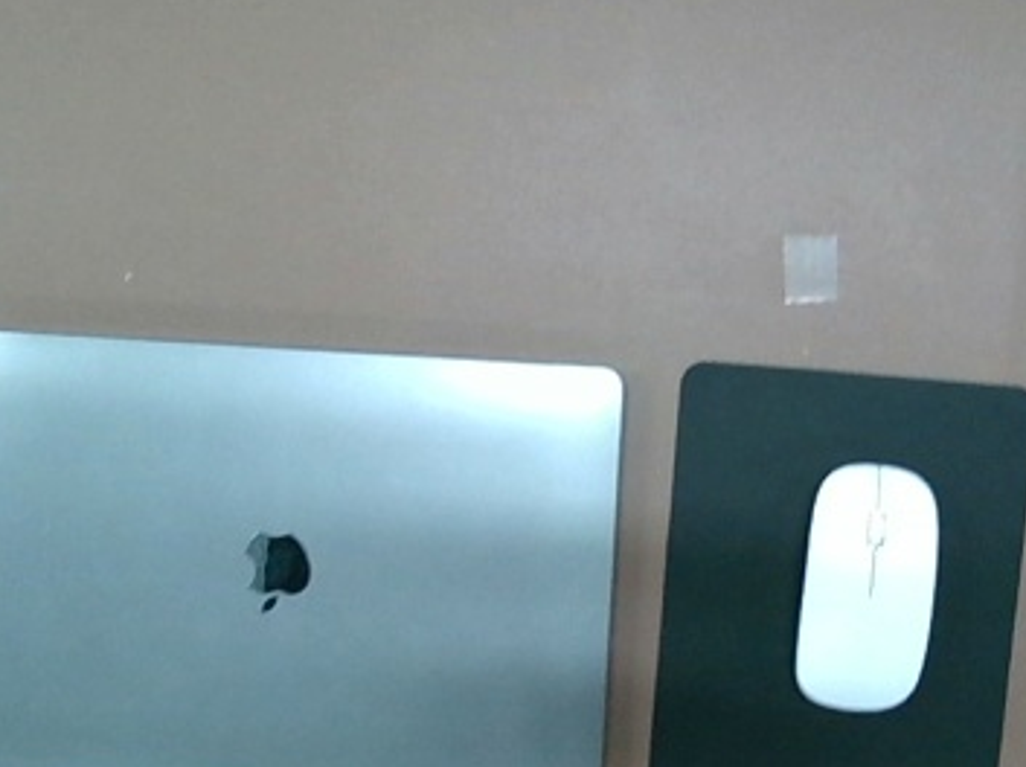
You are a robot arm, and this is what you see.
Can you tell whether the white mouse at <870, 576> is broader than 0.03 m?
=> yes
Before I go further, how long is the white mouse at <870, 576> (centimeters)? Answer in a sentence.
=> The object referred to as the white mouse at <870, 576> is roughly 11.4 cm long.
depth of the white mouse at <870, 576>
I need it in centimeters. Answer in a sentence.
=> The distance between the lens and the white mouse at <870, 576> is 52.0 cm.
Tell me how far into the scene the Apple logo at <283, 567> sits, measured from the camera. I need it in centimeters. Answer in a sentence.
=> From where the picture was taken, the Apple logo at <283, 567> is about 51.9 cm away.
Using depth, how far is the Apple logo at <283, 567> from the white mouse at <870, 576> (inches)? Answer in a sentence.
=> Between the Apple logo at <283, 567> and the white mouse at <870, 576>, the distance is 10.7 in.
